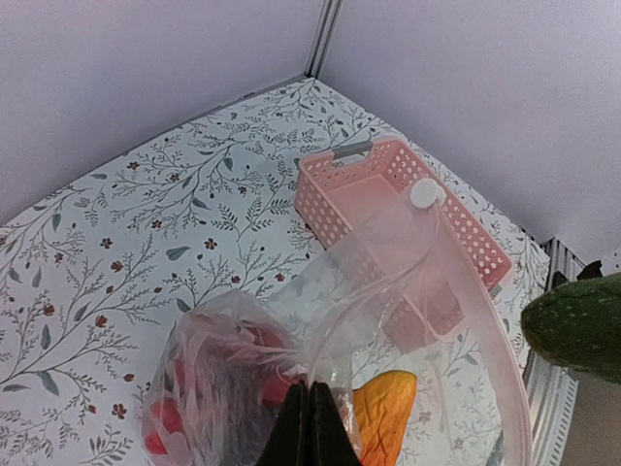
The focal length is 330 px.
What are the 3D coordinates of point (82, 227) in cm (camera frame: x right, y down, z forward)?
(-30.6, -0.2, 38.1)

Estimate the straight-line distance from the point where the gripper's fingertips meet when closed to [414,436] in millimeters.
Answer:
328

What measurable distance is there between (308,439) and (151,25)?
512 millimetres

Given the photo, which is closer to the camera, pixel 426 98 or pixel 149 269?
pixel 149 269

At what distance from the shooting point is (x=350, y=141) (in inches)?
24.86

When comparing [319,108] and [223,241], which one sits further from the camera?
[319,108]

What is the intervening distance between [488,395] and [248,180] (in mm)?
479

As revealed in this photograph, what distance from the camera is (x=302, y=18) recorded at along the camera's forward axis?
24.83 inches

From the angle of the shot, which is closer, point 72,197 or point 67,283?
point 67,283

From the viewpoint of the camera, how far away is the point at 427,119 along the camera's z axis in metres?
0.695

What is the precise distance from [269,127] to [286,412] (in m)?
0.573

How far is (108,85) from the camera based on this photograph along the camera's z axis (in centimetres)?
38.7

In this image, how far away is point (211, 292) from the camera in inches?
14.97

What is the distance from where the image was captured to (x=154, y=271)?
0.376 meters

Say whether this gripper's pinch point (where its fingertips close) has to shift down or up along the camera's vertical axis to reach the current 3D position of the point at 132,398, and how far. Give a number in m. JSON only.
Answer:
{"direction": "down", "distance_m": 0.126}

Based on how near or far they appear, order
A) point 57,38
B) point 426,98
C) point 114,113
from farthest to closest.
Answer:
point 426,98 > point 114,113 > point 57,38

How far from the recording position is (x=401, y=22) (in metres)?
0.600

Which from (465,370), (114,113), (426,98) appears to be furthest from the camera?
(426,98)

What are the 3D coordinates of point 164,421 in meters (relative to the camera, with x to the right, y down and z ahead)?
(-0.128, 0.173, 0.243)

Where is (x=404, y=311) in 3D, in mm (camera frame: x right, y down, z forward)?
(109, 92, 354)

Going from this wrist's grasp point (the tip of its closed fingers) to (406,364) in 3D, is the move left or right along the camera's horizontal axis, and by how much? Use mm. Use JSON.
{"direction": "right", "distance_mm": 123}

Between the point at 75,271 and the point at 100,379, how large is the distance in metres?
0.142

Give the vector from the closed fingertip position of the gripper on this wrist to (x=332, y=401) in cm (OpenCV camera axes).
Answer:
(0.6, -0.6, -1.3)

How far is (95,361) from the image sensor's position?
0.293 meters

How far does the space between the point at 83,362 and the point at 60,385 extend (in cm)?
4.1

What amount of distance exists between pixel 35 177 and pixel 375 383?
19.81 inches

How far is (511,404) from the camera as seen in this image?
0.119 metres
